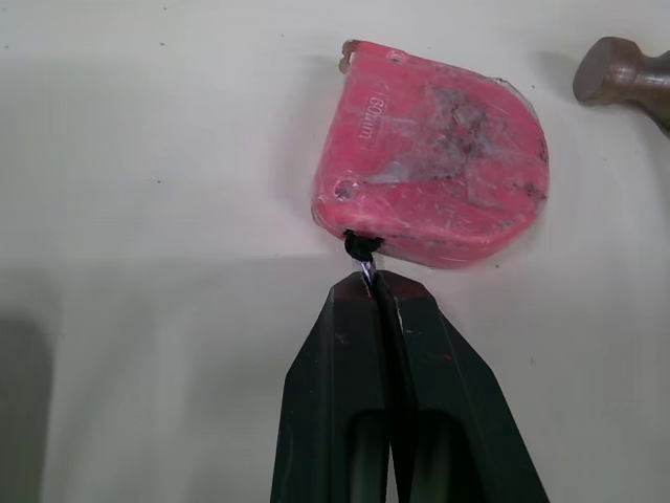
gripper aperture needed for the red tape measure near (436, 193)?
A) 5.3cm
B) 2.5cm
A) 5.3cm
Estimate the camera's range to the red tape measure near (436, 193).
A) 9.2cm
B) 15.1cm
A) 9.2cm
